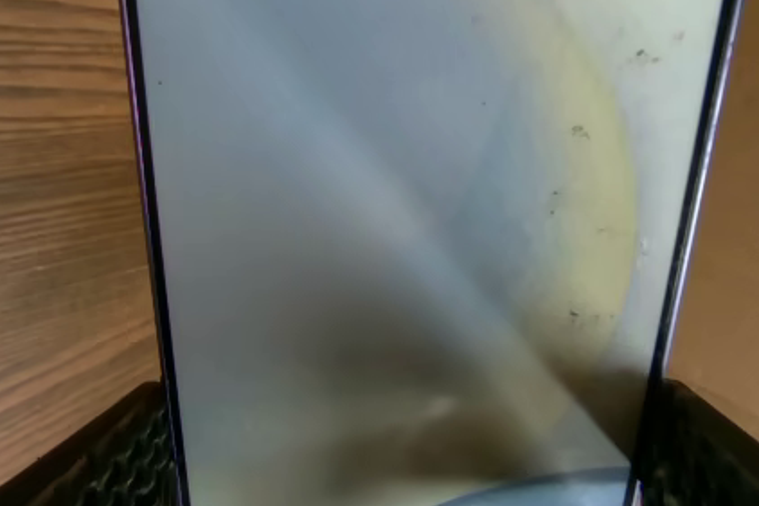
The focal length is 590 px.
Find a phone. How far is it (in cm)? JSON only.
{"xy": [405, 207], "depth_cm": 8.0}
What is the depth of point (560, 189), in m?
0.079
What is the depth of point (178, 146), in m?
0.076
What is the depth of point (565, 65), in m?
0.074
